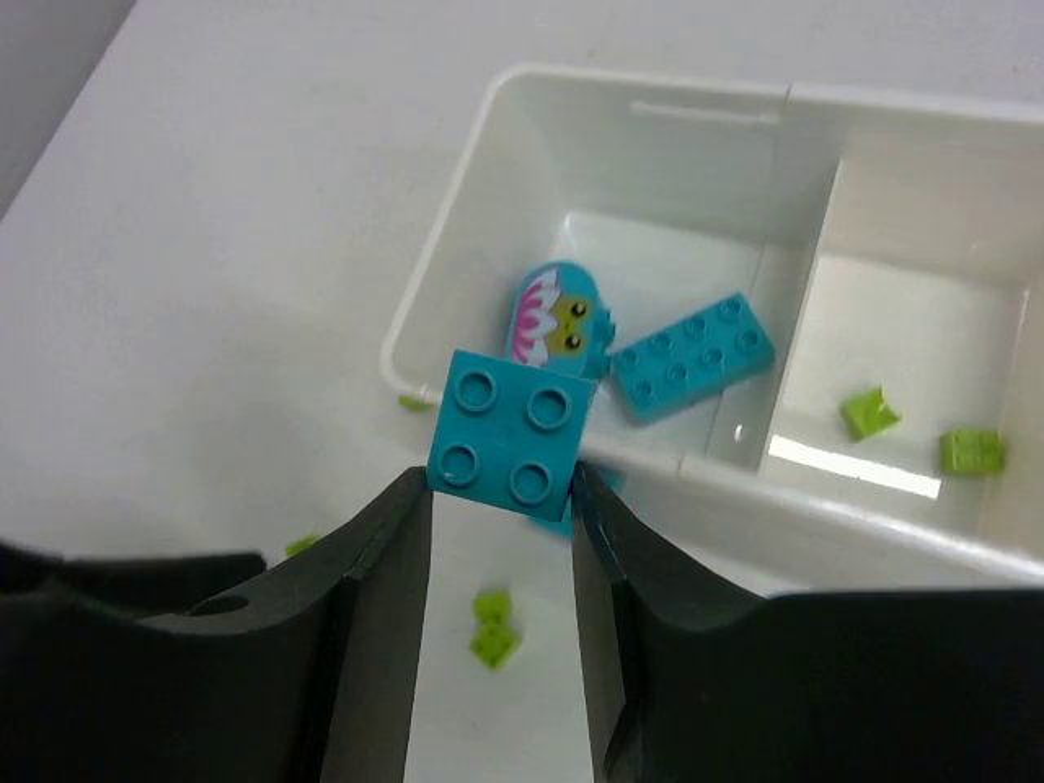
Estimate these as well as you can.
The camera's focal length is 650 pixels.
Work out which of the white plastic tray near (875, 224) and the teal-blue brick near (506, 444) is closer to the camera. the teal-blue brick
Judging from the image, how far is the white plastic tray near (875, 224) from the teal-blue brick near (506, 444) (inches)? about 8.4 inches
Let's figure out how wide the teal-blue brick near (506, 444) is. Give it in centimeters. about 3.1 centimeters
